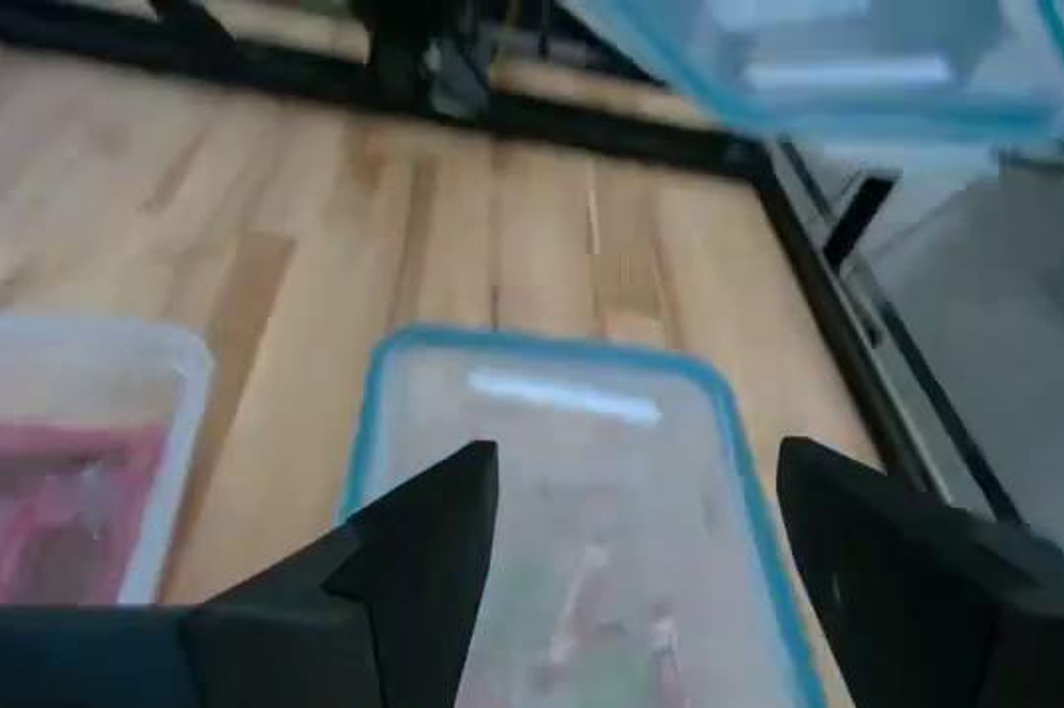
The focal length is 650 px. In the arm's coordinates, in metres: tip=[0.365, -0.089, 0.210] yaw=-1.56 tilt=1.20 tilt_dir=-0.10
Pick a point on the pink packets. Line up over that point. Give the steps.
Pink packets: at (50, 504)
Spot straight below the gripper: below the picture
Error right in the picture ≈ -0.196 m
Error up in the picture ≈ 0.098 m
Picture right, in the arm's axes = (cos(yaw), sin(yaw)) = (cos(-1.56), sin(-1.56)) = (0.011, -1.000)
Picture up, in the arm's axes = (-sin(yaw), cos(yaw)) = (1.000, 0.011)
Move = error right × picture right + error up × picture up = -0.196 × (0.011, -1.000) + 0.098 × (1.000, 0.011) = (0.096, 0.197) m
Target = tip + move = (0.365, -0.089) + (0.096, 0.197) = (0.461, 0.108) m
Distance to move = √(0.096² + 0.197²) = 0.219 m
Already lined up (within 0.02 m)? 0.219 ≥ 0.02, so no
